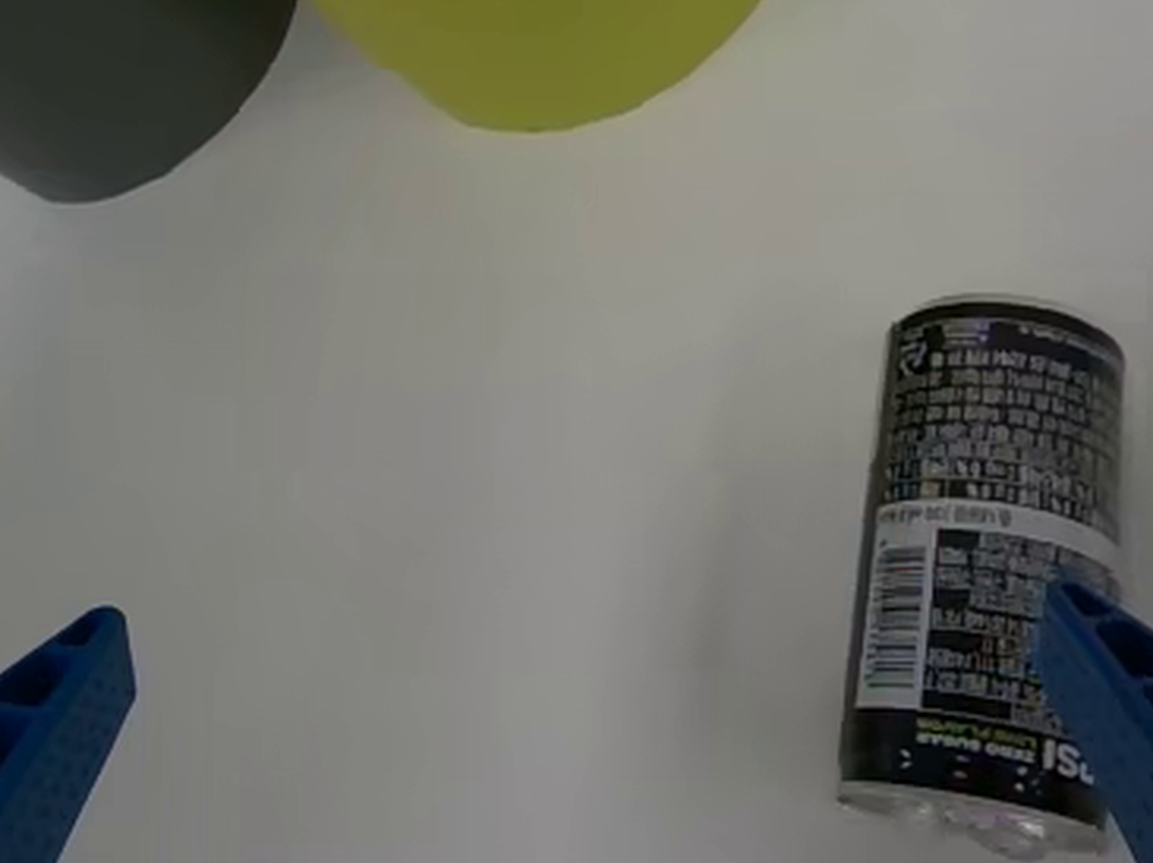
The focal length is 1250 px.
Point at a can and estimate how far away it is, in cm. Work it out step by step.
Position in the image: (993, 574)
Edge pixels: (862, 567), (1117, 582)
Size in pixels = √((1117 − 862)² + (582 − 567)²) = 255 px
Physical size ≈ 4.9 cm
Depth = focal length × physical size ÷ size in pixels = 1250 × 4.9 ÷ 255 = 24.0 cm
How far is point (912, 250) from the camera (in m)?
0.338
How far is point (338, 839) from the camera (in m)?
0.323
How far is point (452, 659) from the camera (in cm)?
33.5
